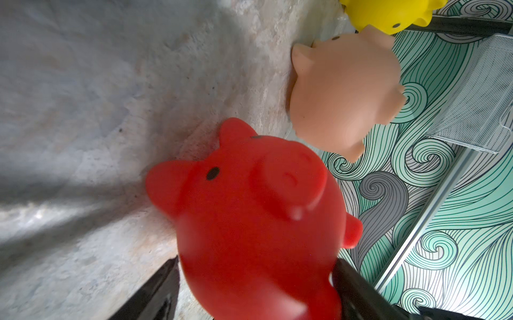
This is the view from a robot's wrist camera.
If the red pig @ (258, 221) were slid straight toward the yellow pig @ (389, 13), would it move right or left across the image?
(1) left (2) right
2
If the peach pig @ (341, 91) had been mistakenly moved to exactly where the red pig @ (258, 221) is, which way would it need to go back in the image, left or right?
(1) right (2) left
1
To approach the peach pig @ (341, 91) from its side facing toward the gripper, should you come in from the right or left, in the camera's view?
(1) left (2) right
1
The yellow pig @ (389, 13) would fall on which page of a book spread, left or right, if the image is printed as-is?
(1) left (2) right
2
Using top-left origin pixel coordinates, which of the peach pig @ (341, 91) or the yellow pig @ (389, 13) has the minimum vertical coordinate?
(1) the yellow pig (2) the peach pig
1
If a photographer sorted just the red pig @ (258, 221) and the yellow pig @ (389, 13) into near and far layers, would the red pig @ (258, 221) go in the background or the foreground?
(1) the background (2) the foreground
2
